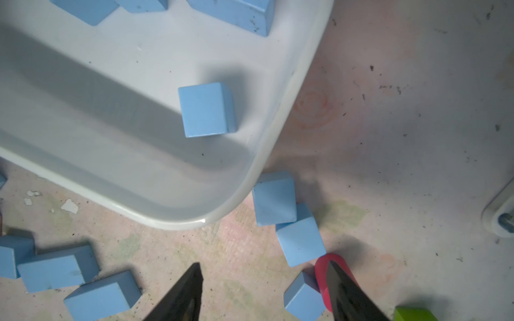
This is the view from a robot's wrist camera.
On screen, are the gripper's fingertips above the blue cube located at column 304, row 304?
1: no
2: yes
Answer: 2
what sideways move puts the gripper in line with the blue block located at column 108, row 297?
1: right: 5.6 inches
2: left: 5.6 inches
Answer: 2
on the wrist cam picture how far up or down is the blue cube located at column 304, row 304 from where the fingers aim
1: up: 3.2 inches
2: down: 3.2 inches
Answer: 2
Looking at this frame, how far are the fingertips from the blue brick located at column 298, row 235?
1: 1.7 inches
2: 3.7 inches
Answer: 1
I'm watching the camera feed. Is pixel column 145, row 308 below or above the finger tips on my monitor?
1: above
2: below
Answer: 2
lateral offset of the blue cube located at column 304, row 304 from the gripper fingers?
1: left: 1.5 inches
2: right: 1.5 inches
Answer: 2
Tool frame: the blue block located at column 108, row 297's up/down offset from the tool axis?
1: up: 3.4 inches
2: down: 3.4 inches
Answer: 2
